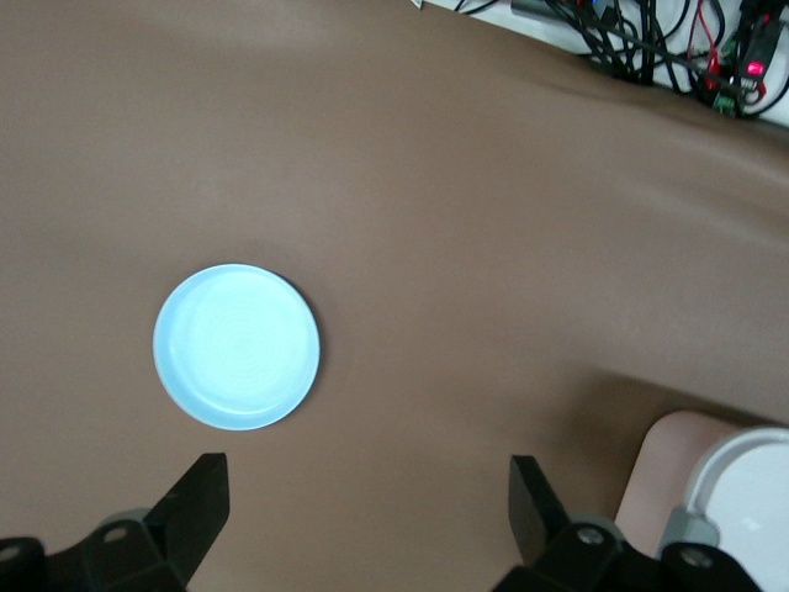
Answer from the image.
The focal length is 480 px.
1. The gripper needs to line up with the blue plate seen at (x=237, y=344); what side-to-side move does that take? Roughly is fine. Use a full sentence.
Taken left-right from the claw, the blue plate is located 17 centimetres left.
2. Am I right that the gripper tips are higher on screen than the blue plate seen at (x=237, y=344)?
No.
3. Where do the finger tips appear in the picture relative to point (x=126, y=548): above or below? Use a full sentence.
The finger tips appear above point (x=126, y=548) in the picture.
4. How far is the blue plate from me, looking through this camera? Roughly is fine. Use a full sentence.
The blue plate has a depth from the camera of 54 centimetres.
